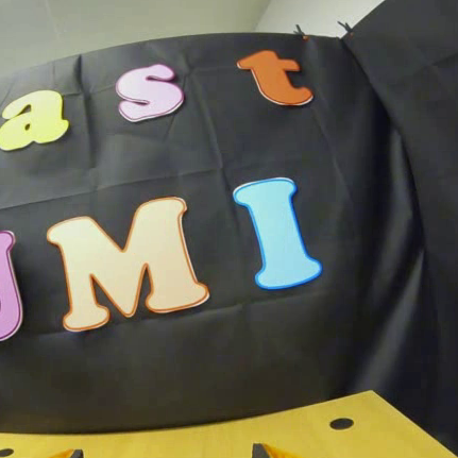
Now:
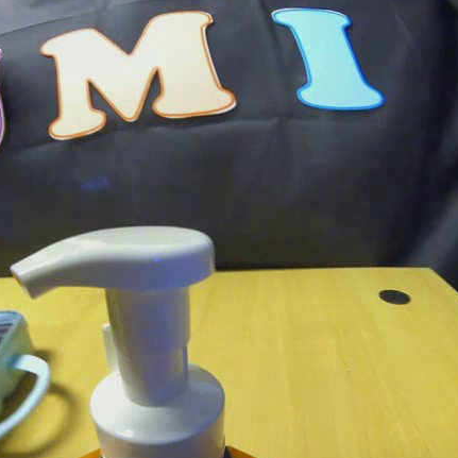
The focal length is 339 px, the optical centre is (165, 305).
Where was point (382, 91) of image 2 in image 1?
[320, 260]
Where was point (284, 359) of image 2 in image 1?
out of view
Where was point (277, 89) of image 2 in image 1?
[240, 276]
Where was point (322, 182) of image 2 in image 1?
[279, 348]
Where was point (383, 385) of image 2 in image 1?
out of view
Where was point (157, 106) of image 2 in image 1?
[149, 302]
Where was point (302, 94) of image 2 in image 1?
[259, 278]
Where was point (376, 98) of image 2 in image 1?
[316, 268]
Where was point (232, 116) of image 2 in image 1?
[207, 306]
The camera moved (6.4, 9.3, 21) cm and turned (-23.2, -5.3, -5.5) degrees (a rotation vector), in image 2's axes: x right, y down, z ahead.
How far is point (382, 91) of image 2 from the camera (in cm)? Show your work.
In image 1: (320, 260)
Lens distortion: too large to triangulate
Depth ≈ 42.7 cm
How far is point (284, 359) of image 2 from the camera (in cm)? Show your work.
In image 1: out of view, so can't triangulate
Depth ≈ 38.6 cm
